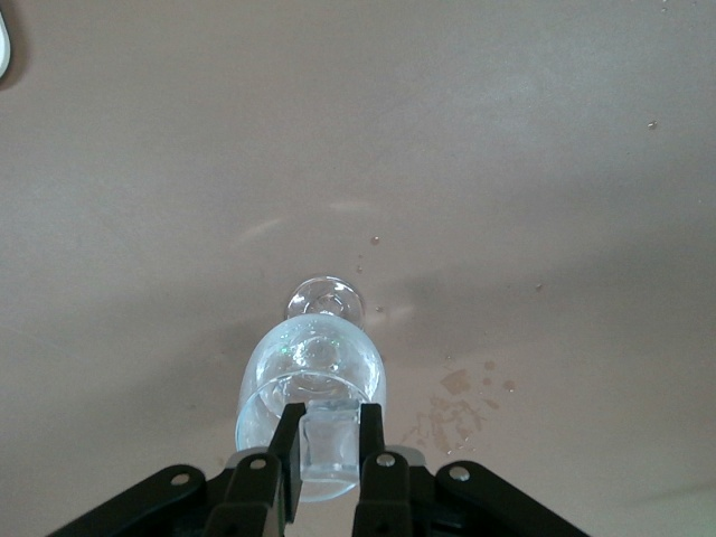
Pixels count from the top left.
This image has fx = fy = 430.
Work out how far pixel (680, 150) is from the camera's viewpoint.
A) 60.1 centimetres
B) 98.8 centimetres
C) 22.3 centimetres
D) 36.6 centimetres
D)

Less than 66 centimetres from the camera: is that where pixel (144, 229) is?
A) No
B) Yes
B)

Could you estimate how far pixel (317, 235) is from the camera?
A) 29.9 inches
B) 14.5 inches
B)

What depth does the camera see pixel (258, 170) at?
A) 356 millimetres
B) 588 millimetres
A)

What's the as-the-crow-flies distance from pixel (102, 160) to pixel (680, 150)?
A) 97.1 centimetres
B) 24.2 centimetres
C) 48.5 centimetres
C)

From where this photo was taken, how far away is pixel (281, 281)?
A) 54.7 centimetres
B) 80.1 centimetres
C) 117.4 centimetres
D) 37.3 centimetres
D)

